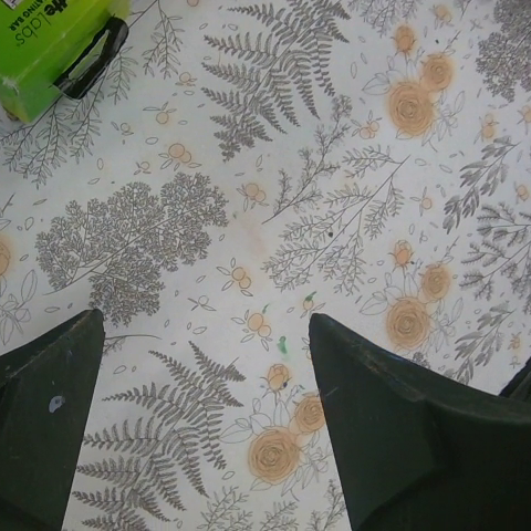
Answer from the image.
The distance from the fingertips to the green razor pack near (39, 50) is 0.167 meters.
